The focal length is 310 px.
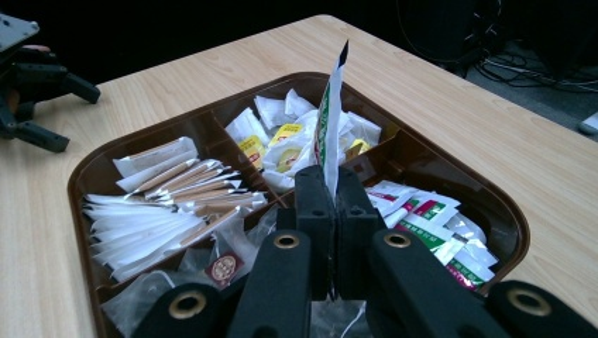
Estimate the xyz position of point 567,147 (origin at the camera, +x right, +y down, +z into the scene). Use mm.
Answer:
(289, -23, 326)

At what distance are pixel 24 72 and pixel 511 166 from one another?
0.536 m

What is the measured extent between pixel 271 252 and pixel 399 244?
29mm

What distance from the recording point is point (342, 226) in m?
0.079

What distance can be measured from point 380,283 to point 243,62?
45.3cm

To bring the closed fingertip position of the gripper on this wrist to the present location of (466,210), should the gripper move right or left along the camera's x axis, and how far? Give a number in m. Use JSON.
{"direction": "right", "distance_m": 0.121}

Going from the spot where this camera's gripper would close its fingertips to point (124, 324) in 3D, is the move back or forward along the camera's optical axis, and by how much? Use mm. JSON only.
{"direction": "forward", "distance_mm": 55}

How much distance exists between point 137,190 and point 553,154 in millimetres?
409

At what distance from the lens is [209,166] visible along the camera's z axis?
273 millimetres

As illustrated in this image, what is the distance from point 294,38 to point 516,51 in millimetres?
1777

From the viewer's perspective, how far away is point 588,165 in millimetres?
308

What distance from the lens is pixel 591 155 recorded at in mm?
317

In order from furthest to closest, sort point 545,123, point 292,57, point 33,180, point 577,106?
point 577,106, point 292,57, point 545,123, point 33,180

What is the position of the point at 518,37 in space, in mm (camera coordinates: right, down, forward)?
(1284, -770, 1776)

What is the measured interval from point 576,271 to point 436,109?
21.4cm

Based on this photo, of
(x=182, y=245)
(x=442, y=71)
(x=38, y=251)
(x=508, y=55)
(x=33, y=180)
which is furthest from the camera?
(x=508, y=55)

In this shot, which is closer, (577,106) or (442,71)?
(442,71)

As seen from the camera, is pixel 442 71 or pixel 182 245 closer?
pixel 182 245

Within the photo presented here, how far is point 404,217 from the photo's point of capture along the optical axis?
0.224 meters

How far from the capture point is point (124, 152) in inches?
10.27

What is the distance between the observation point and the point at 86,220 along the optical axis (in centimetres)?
21.5

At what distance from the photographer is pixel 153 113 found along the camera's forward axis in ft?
1.267

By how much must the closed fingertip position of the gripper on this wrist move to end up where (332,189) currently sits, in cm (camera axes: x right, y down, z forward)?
(0.2, 0.0, -1.8)

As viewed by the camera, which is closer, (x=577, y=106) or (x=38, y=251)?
(x=38, y=251)

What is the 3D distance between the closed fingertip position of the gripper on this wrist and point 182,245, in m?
0.129

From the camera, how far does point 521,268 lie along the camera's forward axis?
9.36 inches

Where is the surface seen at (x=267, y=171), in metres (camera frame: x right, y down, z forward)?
(-0.024, 0.002, 0.241)
